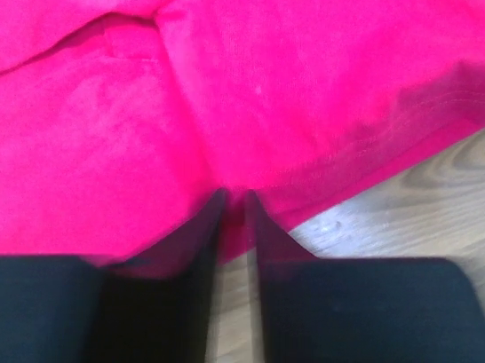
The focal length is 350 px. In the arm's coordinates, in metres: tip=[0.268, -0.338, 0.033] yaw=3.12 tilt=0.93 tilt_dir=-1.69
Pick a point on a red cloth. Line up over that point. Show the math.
Red cloth: pixel (145, 74)
Going straight down, the gripper lands at: (234, 198)
Offset right in the picture ~ -0.039 m
Offset up in the picture ~ 0.055 m
Picture right, in the arm's axes = (cos(yaw), sin(yaw)) = (cos(3.12), sin(3.12)) = (-1.000, 0.022)
Picture up, in the arm's axes = (-sin(yaw), cos(yaw)) = (-0.022, -1.000)
Move = offset right * picture right + offset up * picture up = -0.039 * (-1.000, 0.022) + 0.055 * (-0.022, -1.000) = (0.038, -0.056) m
Goal = tip + move = (0.268, -0.338) + (0.038, -0.056) = (0.306, -0.394) m
Distance to move = sqrt(0.038**2 + (-0.056)**2) = 0.068 m
Lined up to begin with (within 0.02 m)? 0.068 >= 0.02, so no
